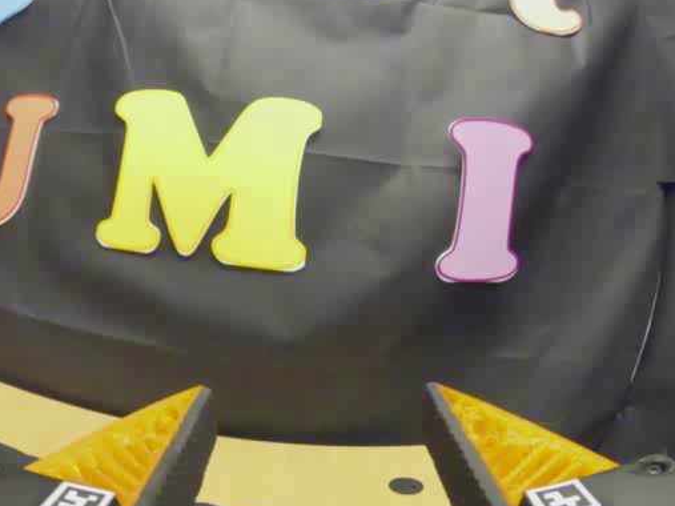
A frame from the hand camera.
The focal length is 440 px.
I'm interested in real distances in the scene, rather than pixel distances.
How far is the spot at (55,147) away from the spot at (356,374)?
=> 67.7 cm.
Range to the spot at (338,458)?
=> 63.8 cm.
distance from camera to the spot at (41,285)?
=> 60.2 cm.
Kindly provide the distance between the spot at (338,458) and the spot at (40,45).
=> 99.3 cm.
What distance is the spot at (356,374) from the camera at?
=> 69.8 cm.
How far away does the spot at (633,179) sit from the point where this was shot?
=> 72.0 cm.
